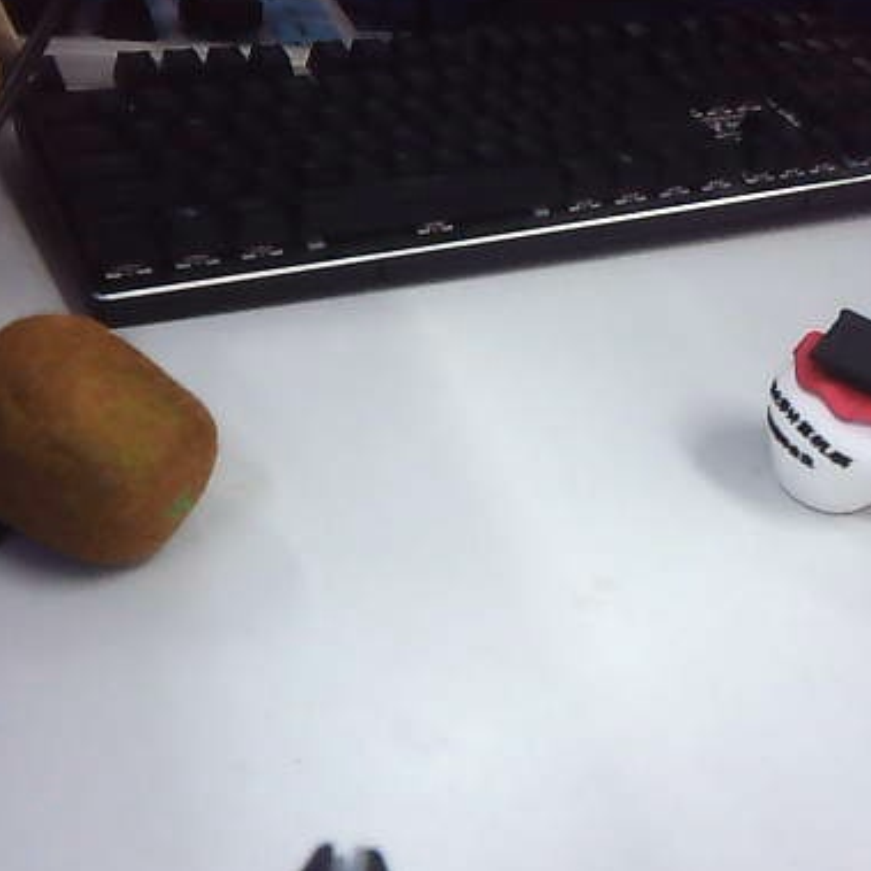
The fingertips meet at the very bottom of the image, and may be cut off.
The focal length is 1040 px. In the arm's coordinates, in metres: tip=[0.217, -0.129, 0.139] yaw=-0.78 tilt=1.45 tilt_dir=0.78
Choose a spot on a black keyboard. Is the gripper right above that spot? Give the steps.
Black keyboard: at (453, 143)
Spot straight below the gripper: below the picture
Gap right in the picture ~ 0.014 m
Gap up in the picture ~ 0.357 m
Picture right, in the arm's axes = (cos(yaw), sin(yaw)) = (cos(-0.78), sin(-0.78)) = (0.711, -0.703)
Picture up, in the arm's axes = (-sin(yaw), cos(yaw)) = (0.703, 0.711)
Move = gap right * picture right + gap up * picture up = 0.014 * (0.711, -0.703) + 0.357 * (0.703, 0.711) = (0.261, 0.244) m
Goal = tip + move = (0.217, -0.129) + (0.261, 0.244) = (0.478, 0.115) m
Distance to move = sqrt(0.261**2 + 0.244**2) = 0.357 m
Lined up (within 0.02 m)? 0.357 >= 0.02, so no
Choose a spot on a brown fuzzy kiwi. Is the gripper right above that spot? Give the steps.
Brown fuzzy kiwi: at (76, 440)
Spot straight below the gripper: below the picture
Gap right in the picture ~ -0.076 m
Gap up in the picture ~ 0.149 m
Picture right, in the arm's axes = (cos(yaw), sin(yaw)) = (cos(-0.78), sin(-0.78)) = (0.711, -0.703)
Picture up, in the arm's axes = (-sin(yaw), cos(yaw)) = (0.703, 0.711)
Move = gap right * picture right + gap up * picture up = -0.076 * (0.711, -0.703) + 0.149 * (0.703, 0.711) = (0.051, 0.159) m
Goal = tip + move = (0.217, -0.129) + (0.051, 0.159) = (0.268, 0.030) m
Distance to move = sqrt(0.051**2 + 0.159**2) = 0.167 m
Lined up (within 0.02 m)? 0.167 >= 0.02, so no
